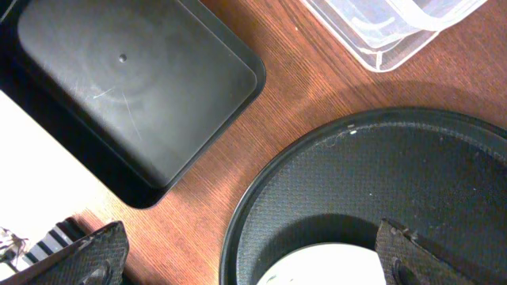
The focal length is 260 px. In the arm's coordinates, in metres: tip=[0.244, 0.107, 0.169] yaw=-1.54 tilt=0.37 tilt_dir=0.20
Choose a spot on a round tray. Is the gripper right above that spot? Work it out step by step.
Round tray: pixel (405, 165)
Where the gripper would land: (264, 160)
Offset right in the image ≈ 0.146 m
Offset up in the image ≈ -0.002 m
Image right, in the arm's axes = (cos(yaw), sin(yaw)) = (cos(-1.54), sin(-1.54)) = (0.031, -1.000)
Image up, in the arm's axes = (-sin(yaw), cos(yaw)) = (1.000, 0.031)
Move = offset right × image right + offset up × image up = 0.146 × (0.031, -1.000) + (-0.002) × (1.000, 0.031) = (0.003, -0.146) m
Goal = tip + move = (0.244, 0.107) + (0.003, -0.146) = (0.247, -0.039) m
Length of the move = √(0.003² + (-0.146)²) = 0.146 m
Lined up (within 0.02 m)? 0.146 ≥ 0.02, so no
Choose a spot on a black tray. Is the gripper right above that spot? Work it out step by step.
Black tray: pixel (143, 66)
Where the gripper would land: (264, 160)
Offset right in the image ≈ -0.128 m
Offset up in the image ≈ 0.098 m
Image right, in the arm's axes = (cos(yaw), sin(yaw)) = (cos(-1.54), sin(-1.54)) = (0.031, -1.000)
Image up, in the arm's axes = (-sin(yaw), cos(yaw)) = (1.000, 0.031)
Move = offset right × image right + offset up × image up = -0.128 × (0.031, -1.000) + 0.098 × (1.000, 0.031) = (0.094, 0.131) m
Goal = tip + move = (0.244, 0.107) + (0.094, 0.131) = (0.338, 0.238) m
Length of the move = √(0.094² + 0.131²) = 0.161 m
Lined up (within 0.02 m)? 0.161 ≥ 0.02, so no
